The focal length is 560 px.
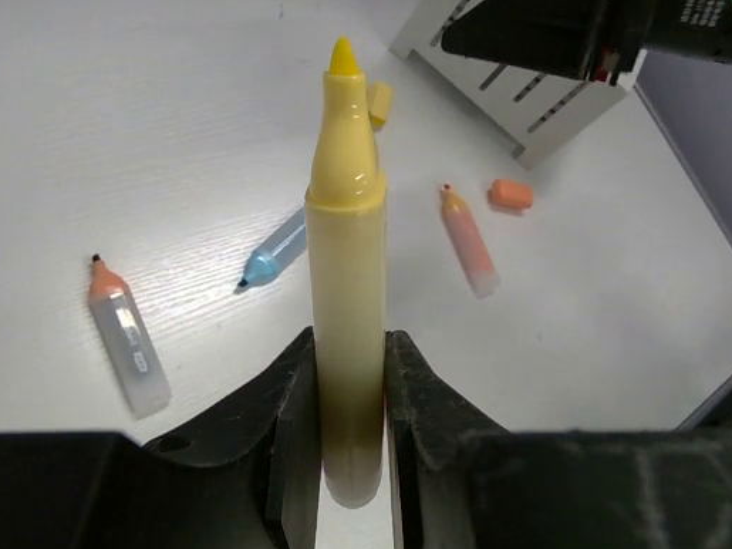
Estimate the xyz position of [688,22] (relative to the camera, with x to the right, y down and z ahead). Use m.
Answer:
(0.158, -0.124, 0.267)

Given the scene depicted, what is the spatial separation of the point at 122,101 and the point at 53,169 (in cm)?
7.4

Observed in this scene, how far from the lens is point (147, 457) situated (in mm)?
35

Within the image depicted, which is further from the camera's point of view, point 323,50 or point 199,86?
point 323,50

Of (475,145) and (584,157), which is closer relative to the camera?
(475,145)

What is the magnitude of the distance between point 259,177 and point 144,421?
19.5 centimetres

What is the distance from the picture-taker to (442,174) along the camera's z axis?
0.51 m

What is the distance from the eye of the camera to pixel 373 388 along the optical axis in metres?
0.10

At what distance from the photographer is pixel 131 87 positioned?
410 mm

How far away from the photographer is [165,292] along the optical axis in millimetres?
367

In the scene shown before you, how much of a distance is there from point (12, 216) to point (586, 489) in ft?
1.28

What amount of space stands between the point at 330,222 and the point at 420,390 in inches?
1.31

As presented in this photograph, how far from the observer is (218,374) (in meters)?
0.36

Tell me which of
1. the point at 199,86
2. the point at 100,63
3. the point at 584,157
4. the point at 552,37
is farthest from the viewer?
the point at 584,157

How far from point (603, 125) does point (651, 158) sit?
0.08 meters

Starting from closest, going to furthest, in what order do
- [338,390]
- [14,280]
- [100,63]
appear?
[338,390]
[14,280]
[100,63]

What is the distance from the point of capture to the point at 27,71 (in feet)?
1.25

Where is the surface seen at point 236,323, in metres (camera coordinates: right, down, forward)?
(-0.088, 0.033, 0.380)

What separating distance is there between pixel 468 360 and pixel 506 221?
0.15 m

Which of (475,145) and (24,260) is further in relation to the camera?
(475,145)

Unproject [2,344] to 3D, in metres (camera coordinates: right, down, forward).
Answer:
(-0.207, 0.040, 0.317)

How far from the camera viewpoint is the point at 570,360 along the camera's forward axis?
49.8 cm

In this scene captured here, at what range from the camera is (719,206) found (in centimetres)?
73.6
